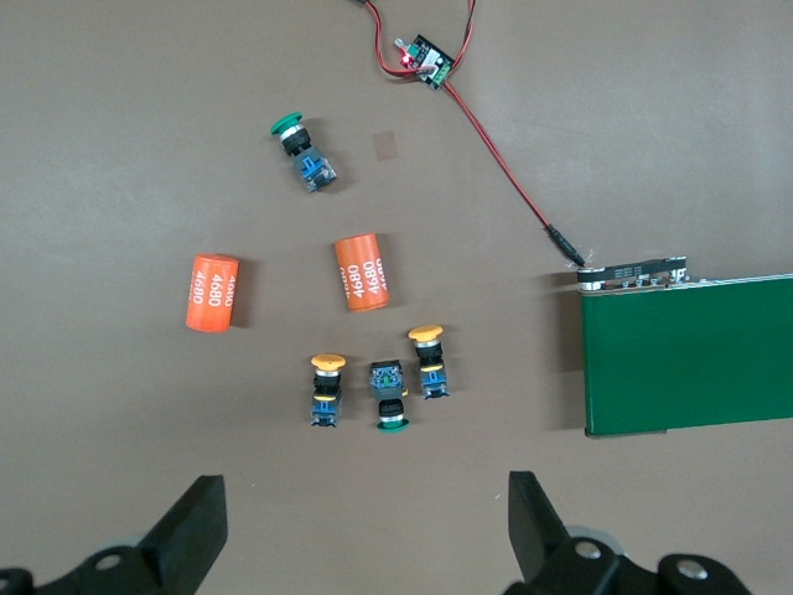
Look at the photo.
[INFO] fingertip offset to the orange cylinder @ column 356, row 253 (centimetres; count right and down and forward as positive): [-3.7, -8.4, 35.1]
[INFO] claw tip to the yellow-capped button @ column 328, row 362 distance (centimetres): 37.9
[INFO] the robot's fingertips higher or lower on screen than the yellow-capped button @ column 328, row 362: lower
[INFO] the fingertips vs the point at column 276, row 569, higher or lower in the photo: higher
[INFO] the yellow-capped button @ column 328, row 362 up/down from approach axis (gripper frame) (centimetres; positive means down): 3.7
